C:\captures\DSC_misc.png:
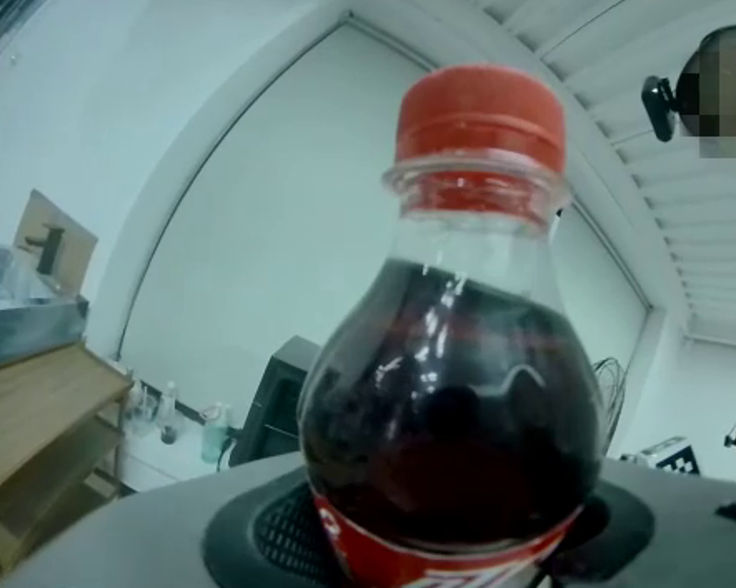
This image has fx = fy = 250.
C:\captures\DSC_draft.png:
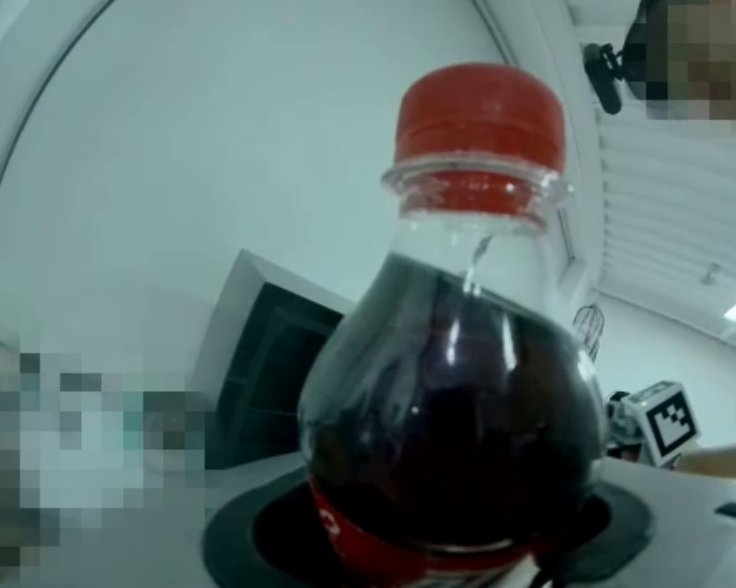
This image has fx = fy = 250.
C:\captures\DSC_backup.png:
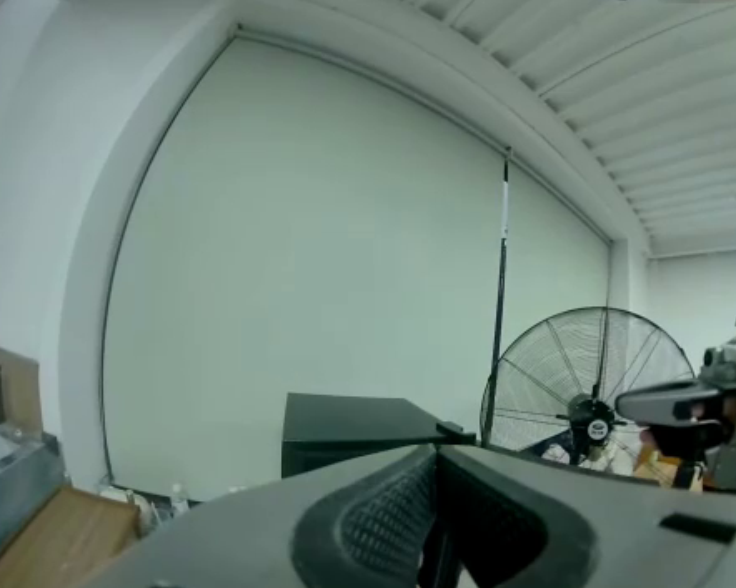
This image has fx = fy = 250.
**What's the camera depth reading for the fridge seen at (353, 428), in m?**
0.49

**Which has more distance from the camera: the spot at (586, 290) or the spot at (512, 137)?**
spot at (586, 290)

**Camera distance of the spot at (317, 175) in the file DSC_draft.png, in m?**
0.79

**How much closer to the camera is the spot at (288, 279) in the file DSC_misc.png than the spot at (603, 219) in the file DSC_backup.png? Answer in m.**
0.64

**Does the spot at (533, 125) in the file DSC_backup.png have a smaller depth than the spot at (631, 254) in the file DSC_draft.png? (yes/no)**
Yes.

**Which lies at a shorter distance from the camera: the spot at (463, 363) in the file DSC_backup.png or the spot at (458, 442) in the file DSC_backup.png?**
spot at (458, 442) in the file DSC_backup.png

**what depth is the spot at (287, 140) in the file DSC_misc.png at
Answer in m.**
1.07

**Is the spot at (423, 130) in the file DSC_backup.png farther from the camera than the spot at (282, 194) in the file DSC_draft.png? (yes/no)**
Yes.

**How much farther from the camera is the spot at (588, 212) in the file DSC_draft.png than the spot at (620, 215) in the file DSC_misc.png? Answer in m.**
0.51

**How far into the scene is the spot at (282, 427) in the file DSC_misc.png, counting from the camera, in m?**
0.57

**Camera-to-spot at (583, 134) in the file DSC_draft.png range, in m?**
1.22

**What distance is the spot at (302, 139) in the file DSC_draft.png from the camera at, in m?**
0.73

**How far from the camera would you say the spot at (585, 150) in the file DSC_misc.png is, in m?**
1.13

